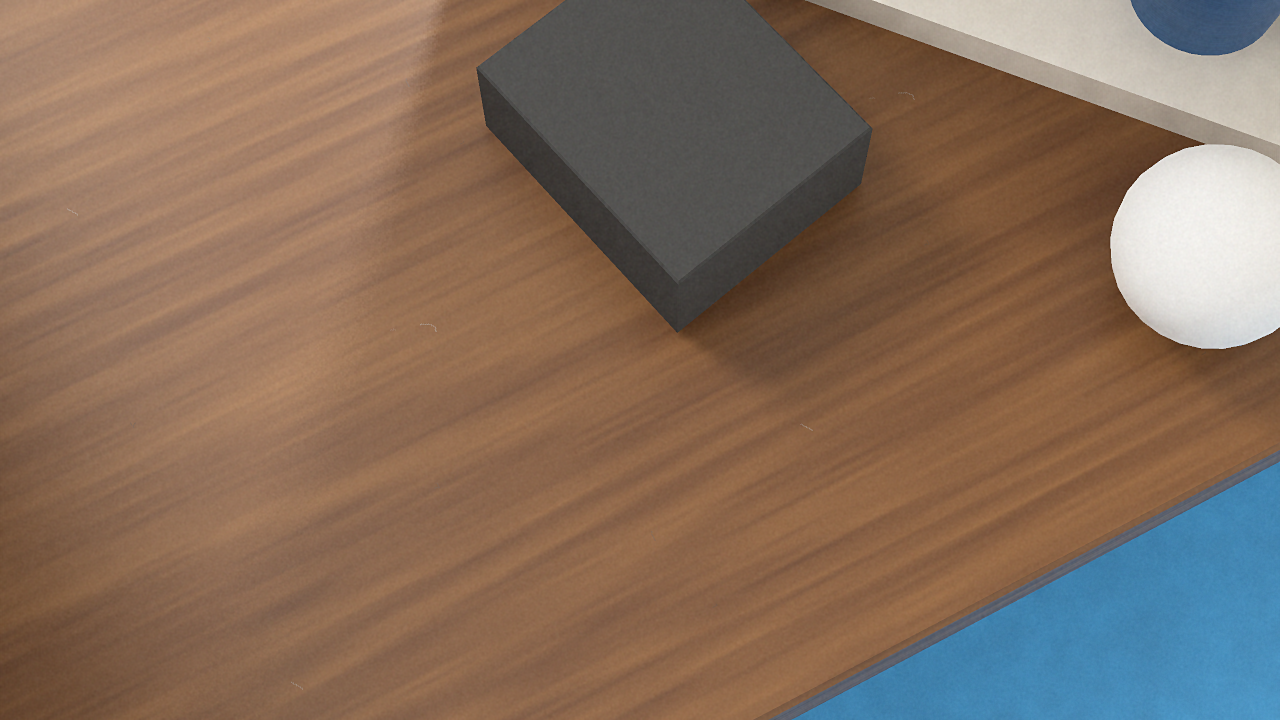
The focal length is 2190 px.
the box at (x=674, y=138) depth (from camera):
72 centimeters
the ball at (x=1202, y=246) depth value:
68 centimeters
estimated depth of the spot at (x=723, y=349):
74 centimeters
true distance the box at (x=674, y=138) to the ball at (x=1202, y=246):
17 centimeters
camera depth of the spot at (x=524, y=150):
75 centimeters
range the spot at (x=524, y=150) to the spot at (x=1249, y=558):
75 centimeters
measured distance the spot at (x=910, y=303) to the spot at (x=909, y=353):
2 centimeters
